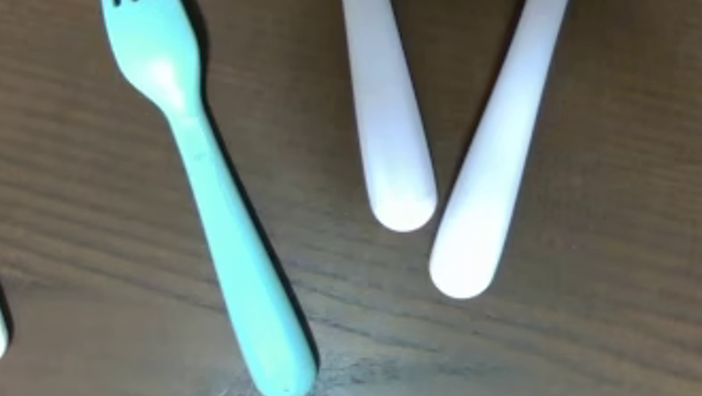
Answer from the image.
Q: Work out how far pixel <617, 324> is from the camera's viewpoint. In centimeters, please.
A: ~22.8 cm
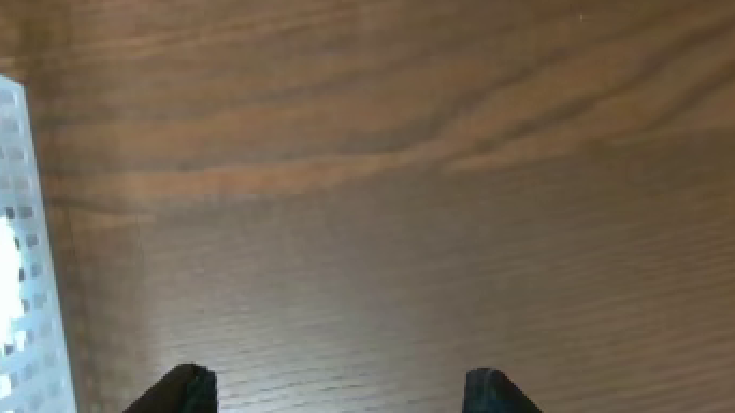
Q: Work out how far pixel <731, 164> is from the camera's viewpoint. In centimeters, please.
A: ~32.5 cm
